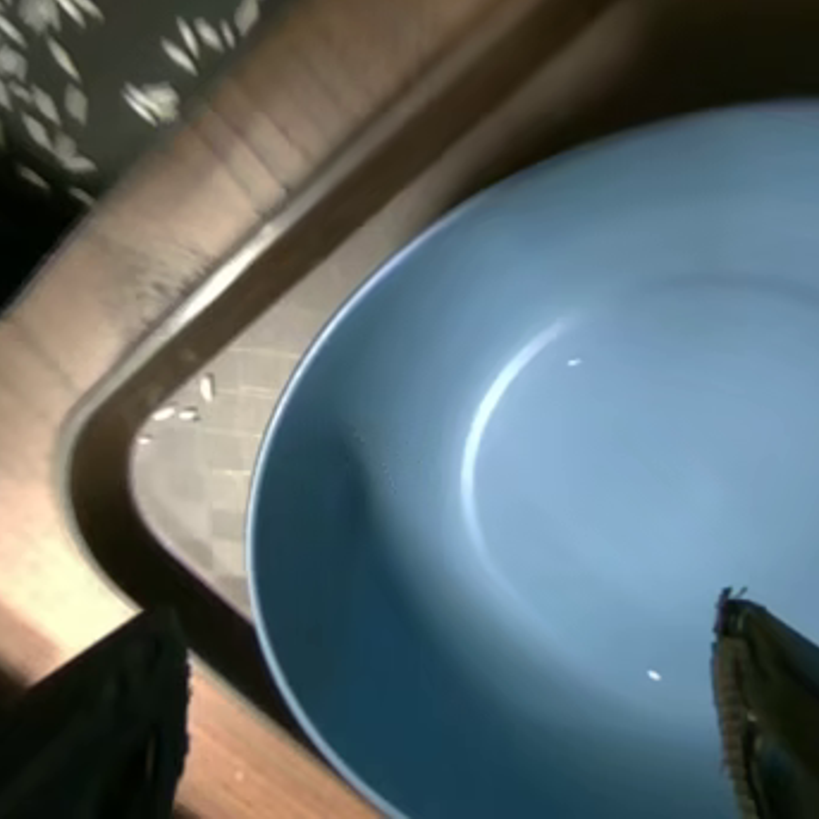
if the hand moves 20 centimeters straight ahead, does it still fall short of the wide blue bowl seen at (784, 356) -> No.
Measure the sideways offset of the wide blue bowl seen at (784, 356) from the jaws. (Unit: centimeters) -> 8.1 to the right
